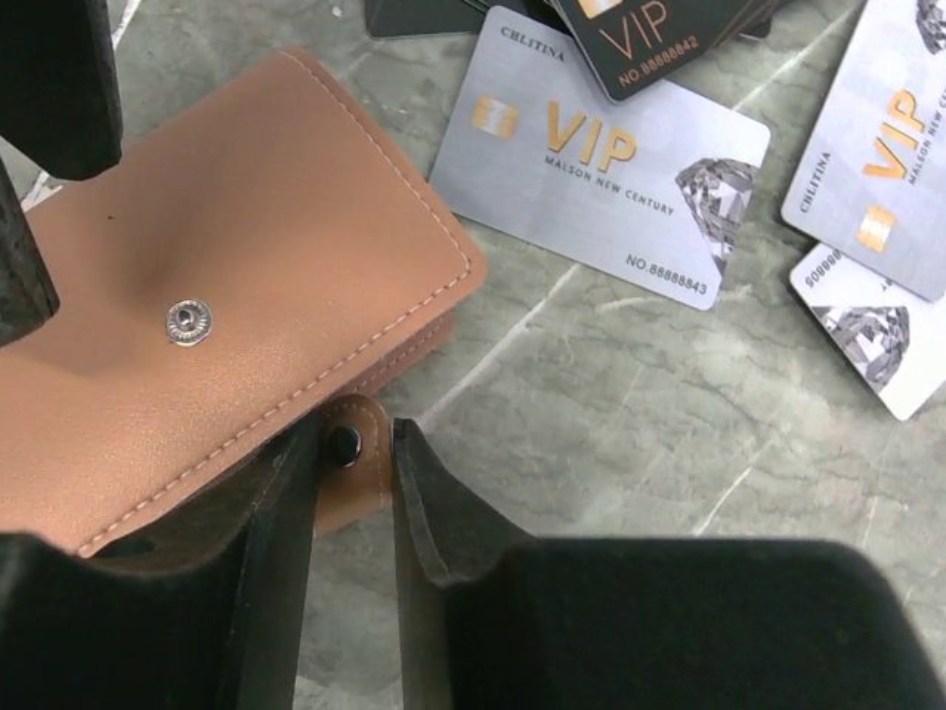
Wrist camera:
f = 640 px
Question: Turned a quarter turn counterclockwise, would the wallet sit above the credit card seen at (617,184) in the picture?
Answer: no

Question: Suppose the wallet gets flicked horizontally so it crosses the whole picture before leaving. Does it go left or right?
Answer: right

